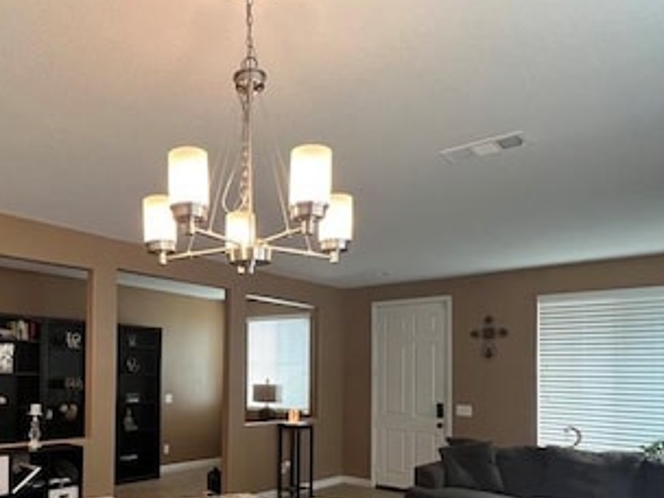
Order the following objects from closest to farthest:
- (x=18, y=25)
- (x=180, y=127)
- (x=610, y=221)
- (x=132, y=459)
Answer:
1. (x=18, y=25)
2. (x=180, y=127)
3. (x=610, y=221)
4. (x=132, y=459)

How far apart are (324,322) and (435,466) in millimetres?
2601

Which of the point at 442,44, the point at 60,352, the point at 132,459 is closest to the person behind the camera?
the point at 442,44

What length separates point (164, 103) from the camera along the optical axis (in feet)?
8.23

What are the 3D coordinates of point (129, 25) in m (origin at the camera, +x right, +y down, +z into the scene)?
(-0.67, -0.71, 1.97)

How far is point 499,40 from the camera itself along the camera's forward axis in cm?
230

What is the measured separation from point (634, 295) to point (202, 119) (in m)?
5.01

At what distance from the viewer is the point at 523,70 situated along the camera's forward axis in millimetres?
2523

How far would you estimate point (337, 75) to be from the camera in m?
2.42

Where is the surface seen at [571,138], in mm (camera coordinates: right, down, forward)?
(1063, -463, 3205)

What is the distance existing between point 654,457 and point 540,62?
358 centimetres

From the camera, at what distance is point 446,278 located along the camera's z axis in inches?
280

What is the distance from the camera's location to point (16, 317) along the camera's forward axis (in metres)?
5.40

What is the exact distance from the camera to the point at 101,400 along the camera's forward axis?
4.35m

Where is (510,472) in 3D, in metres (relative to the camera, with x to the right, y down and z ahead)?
(1.42, 1.87, 4.97)

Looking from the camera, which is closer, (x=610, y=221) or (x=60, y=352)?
(x=610, y=221)

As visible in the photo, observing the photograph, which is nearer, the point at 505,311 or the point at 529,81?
the point at 529,81

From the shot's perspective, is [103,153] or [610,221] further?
[610,221]

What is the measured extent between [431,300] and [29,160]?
16.7ft

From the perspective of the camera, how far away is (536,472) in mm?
4906

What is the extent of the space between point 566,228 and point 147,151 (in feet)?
10.8

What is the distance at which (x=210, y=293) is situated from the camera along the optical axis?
26.4 feet

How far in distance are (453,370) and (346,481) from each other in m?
1.91
